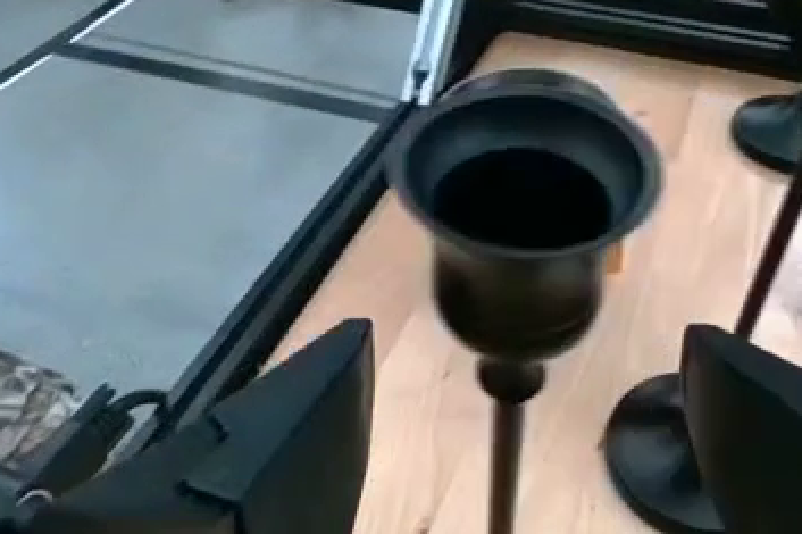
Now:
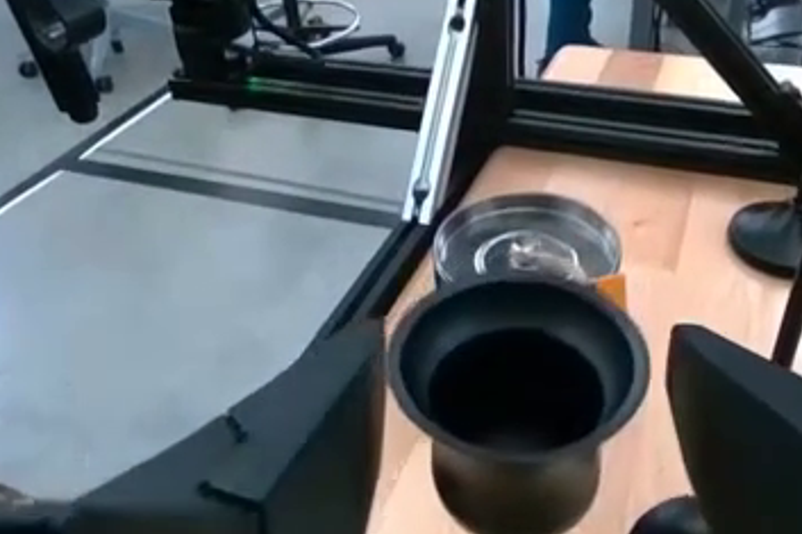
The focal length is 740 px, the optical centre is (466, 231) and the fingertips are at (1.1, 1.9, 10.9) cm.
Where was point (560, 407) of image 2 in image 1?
[566, 229]
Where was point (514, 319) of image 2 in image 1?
[523, 139]
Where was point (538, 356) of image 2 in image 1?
[546, 176]
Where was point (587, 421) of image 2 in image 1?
[593, 233]
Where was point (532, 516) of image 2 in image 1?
[531, 328]
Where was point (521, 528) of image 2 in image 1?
[519, 345]
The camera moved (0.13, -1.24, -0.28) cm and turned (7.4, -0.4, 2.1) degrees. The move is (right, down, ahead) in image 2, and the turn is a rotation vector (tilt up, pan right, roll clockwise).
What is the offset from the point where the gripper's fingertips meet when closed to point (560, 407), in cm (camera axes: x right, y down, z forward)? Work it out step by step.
Match in image 1: (566, 229)
Lens distortion: small
Without the rotation = (566, 229) rotated by (-7.4, 0.4, -2.1) degrees = (574, 321)
Parallax in y = 321 − 407 = -86 px
Pixels from centre = 321 − 231 = 90 px
Depth = (focal length × move down − pixels from centre × move ahead) ÷ parallax = (740 × (-1.24) − 90 × (-0.28)) ÷ (-86) = (-917.6 − (-25.2)) ÷ (-86) = -892.4 ÷ (-86) = 10.4 cm
Right of the camera = (x − centre x) × depth ÷ focal length = (560 − 466) × 10.4 ÷ 740 = 1.3 cm
Down from the camera = (y − centre y) × depth ÷ focal length = (407 − 231) × 10.4 ÷ 740 = 2.5 cm
Offset = (right, down, depth) − fingertips = (1.3, 2.5, 10.4) − (1.1, 1.9, 10.9) = (0.2, 0.6, -0.5) cm
Between the fingers? yes
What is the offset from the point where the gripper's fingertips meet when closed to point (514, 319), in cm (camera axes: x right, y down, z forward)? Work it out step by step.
Match in image 1: (523, 139)
Lens distortion: small
Without the rotation = (523, 139) rotated by (-7.4, 0.4, -2.1) degrees = (526, 233)
Parallax in y = 233 − 319 = -86 px
Pixels from centre = 233 − 231 = 2 px
Depth = (focal length × move down − pixels from centre × move ahead) ÷ parallax = (740 × (-1.24) − 2 × (-0.28)) ÷ (-86) = (-917.6 − (-0.56)) ÷ (-86) = -917.04 ÷ (-86) = 10.7 cm
Right of the camera = (x − centre x) × depth ÷ focal length = (514 − 466) × 10.7 ÷ 740 = 0.7 cm
Down from the camera = (y − centre y) × depth ÷ focal length = (319 − 231) × 10.7 ÷ 740 = 1.3 cm
Offset = (right, down, depth) − fingertips = (0.7, 1.3, 10.7) − (1.1, 1.9, 10.9) = (-0.4, -0.6, -0.2) cm
Between the fingers? yes
